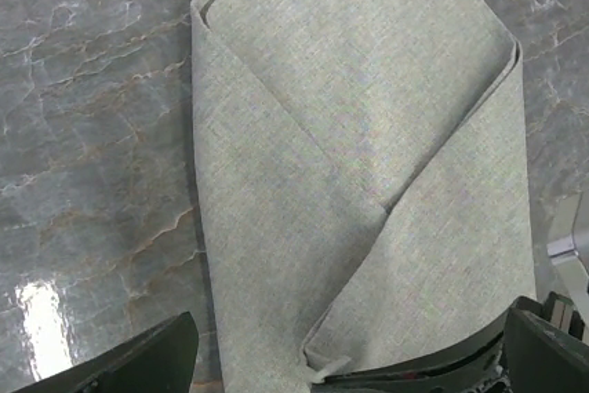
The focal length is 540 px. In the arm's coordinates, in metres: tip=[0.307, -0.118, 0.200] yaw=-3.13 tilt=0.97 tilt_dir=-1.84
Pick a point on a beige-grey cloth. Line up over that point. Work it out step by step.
Beige-grey cloth: at (357, 79)
Spot straight below the gripper: (242, 300)
Gap right in the picture ~ 0.077 m
Gap up in the picture ~ 0.141 m
Picture right, in the arm's axes = (cos(yaw), sin(yaw)) = (cos(-3.13), sin(-3.13)) = (-1.000, -0.012)
Picture up, in the arm's axes = (-sin(yaw), cos(yaw)) = (0.012, -1.000)
Move = gap right * picture right + gap up * picture up = 0.077 * (-1.000, -0.012) + 0.141 * (0.012, -1.000) = (-0.075, -0.142) m
Target = tip + move = (0.307, -0.118) + (-0.075, -0.142) = (0.232, -0.260) m
Length of the move = sqrt((-0.075)**2 + (-0.142)**2) = 0.161 m
Lined up before moving (within 0.02 m)? 0.161 >= 0.02, so no
